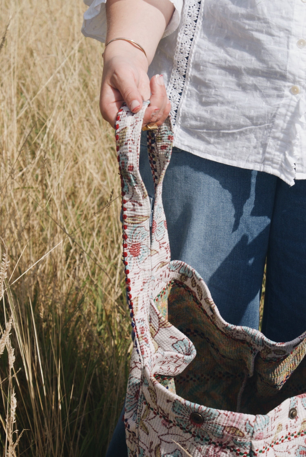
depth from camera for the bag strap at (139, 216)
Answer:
86.2 centimetres.
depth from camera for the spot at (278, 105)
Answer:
93.1 centimetres.
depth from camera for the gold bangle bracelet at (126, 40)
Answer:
87.8 centimetres.
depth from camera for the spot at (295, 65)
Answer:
90.4 centimetres.
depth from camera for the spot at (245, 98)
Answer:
95.0 centimetres.
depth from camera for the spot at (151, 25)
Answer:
90.2 centimetres.
